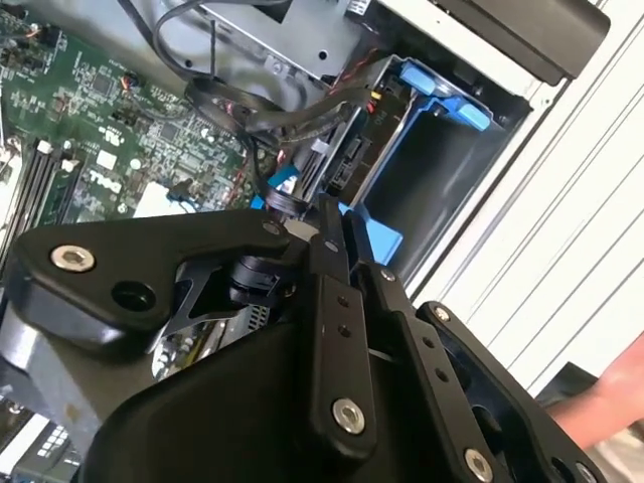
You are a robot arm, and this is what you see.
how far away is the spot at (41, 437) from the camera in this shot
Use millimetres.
325 millimetres.

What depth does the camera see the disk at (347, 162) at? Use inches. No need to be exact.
8 inches.

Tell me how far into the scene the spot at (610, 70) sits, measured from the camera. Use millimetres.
321 millimetres.

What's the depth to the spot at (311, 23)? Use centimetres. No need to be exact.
23 centimetres.

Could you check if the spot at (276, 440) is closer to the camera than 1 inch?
No.

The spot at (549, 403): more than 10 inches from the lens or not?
Yes.

